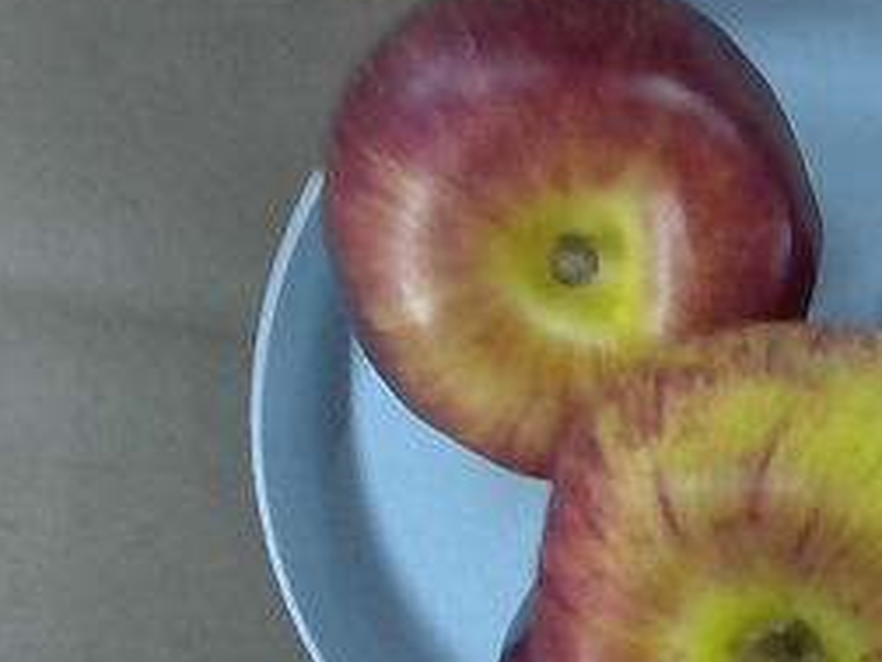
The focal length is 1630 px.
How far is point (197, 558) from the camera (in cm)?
30.7
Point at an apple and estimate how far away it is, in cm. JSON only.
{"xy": [568, 187], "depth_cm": 22.6}
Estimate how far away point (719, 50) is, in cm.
23.6
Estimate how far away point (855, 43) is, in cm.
28.6
